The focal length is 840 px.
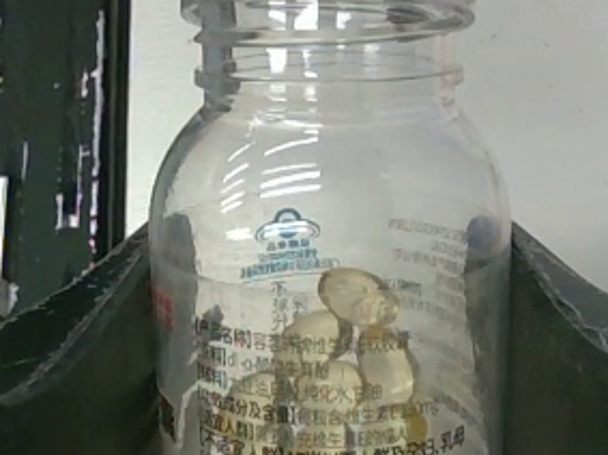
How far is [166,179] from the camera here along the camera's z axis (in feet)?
0.379

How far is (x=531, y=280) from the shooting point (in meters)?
0.110

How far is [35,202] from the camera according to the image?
42.3 centimetres

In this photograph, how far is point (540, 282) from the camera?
0.108 metres

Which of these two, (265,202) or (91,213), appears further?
(91,213)

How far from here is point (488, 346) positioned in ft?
0.370

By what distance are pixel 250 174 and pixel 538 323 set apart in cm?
4.0

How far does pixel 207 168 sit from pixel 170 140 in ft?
1.062

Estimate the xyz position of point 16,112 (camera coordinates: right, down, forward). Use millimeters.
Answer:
(-149, -60, 439)

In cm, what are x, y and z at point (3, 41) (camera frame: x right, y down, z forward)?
(-16.2, -10.1, 45.2)

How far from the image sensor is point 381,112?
0.102 metres

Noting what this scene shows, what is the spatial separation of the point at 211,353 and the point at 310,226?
0.020m

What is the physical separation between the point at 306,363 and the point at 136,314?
2.3 cm

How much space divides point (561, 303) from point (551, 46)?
0.334 metres

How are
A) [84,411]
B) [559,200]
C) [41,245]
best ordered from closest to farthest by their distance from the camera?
1. [84,411]
2. [559,200]
3. [41,245]

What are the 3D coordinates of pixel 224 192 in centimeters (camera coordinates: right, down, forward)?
(-1.0, -0.5, 10.5)

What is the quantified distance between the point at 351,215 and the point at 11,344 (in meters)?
0.040

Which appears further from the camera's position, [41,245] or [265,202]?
[41,245]

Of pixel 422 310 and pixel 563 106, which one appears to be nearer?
pixel 422 310

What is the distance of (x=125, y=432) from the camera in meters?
0.106

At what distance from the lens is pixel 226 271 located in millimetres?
103

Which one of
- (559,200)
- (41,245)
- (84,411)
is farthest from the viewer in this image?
(41,245)

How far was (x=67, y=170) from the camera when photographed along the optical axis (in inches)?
16.78
